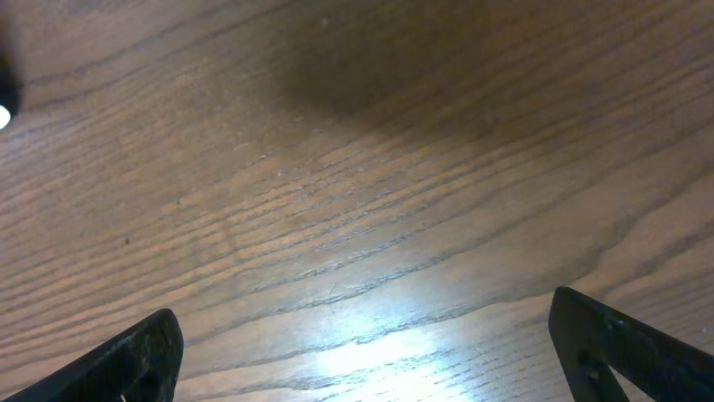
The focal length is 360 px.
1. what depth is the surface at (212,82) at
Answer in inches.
7.4 in
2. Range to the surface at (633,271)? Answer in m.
0.177 m
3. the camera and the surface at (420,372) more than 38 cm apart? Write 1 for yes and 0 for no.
0
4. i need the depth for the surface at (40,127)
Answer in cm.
19.8 cm
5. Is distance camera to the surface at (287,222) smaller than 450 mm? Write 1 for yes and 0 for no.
1
